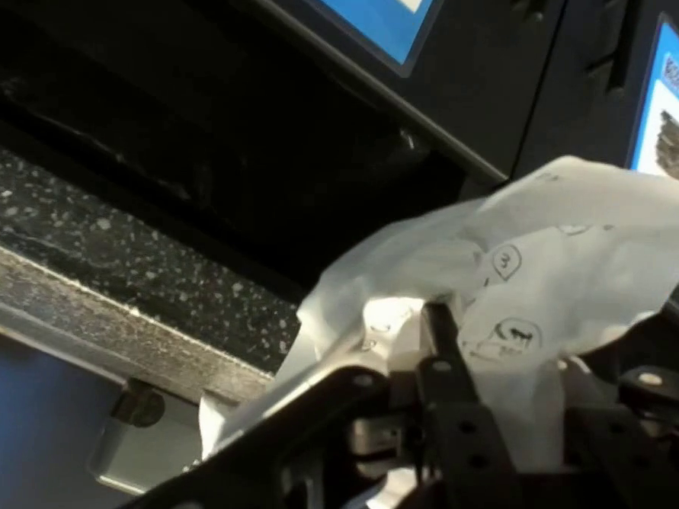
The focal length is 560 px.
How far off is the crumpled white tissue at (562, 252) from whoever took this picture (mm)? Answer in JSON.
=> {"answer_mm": 141}
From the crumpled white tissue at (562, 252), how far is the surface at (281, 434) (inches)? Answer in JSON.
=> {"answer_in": 3.4}
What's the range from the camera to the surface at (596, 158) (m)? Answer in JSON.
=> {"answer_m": 0.396}
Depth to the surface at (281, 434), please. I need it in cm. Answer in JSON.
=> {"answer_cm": 10.0}
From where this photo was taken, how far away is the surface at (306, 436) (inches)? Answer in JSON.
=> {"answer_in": 3.9}
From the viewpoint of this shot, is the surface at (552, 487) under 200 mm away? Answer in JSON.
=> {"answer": true}
